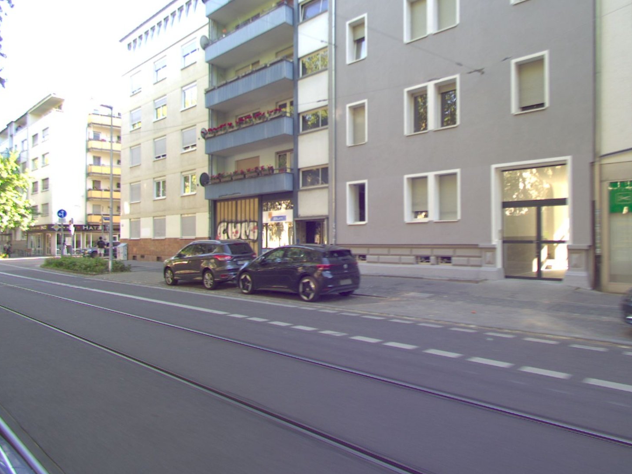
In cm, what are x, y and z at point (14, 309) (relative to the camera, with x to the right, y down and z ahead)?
(-710, 165, 1084)

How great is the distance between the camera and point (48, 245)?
50712mm

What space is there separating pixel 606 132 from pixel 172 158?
2585cm

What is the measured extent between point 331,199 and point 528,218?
825 centimetres

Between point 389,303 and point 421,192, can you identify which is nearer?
point 389,303

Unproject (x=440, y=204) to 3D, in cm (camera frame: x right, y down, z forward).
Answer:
(467, -120, 1607)

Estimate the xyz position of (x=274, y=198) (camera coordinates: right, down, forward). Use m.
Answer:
(-2.09, -1.91, 22.74)

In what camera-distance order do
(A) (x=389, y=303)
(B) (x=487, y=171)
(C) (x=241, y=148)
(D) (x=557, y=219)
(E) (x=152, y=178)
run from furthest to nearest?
(E) (x=152, y=178) > (C) (x=241, y=148) > (D) (x=557, y=219) > (B) (x=487, y=171) > (A) (x=389, y=303)

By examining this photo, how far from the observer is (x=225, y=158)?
27.0 metres

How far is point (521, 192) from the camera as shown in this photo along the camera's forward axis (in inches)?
630

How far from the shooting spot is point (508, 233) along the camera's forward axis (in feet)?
49.4

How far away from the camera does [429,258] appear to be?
16112 mm

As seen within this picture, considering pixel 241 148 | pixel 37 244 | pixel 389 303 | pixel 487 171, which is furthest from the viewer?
pixel 37 244

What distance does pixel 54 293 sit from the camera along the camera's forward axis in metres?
14.8

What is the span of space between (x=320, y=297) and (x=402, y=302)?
227cm

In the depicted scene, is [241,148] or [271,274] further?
[241,148]

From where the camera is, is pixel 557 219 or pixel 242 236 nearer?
pixel 557 219

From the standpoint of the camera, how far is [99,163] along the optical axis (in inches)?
2084

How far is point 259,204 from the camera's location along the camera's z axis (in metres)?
23.4

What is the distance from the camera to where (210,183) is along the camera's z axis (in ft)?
84.8

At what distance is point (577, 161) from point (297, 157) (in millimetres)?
12595

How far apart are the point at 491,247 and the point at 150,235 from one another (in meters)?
25.6

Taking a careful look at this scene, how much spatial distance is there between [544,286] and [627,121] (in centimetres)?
513
